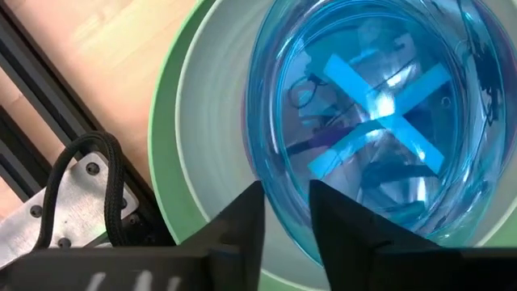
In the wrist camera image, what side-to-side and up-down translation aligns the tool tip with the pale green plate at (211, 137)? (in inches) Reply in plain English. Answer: You'd go 1.7 inches to the left and 0.1 inches up.
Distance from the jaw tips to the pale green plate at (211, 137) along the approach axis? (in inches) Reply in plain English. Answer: Something like 2.6 inches.
